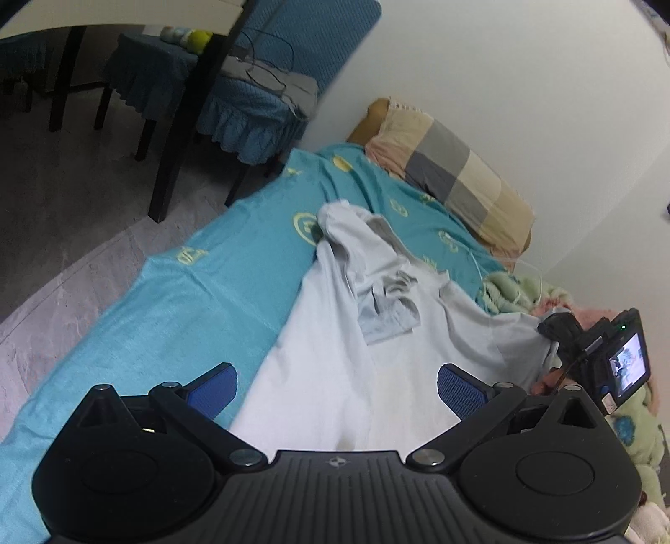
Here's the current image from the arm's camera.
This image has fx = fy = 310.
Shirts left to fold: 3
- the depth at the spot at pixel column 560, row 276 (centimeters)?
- About 122.5 centimetres
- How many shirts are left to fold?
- 3 shirts
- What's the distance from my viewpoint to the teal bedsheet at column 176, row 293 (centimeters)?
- About 28.9 centimetres
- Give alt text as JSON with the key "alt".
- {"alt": "Open black gripper over a pale garment on a bed with a teal sheet"}
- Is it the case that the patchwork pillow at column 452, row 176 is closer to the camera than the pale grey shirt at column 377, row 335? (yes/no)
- No
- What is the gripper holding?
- The gripper isn't holding anything; its jaws are open.
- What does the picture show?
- A black gripper is open in front of a pale garment laid on a teal-covered bed, with another gripper device at the right and a blue-covered chair behind.
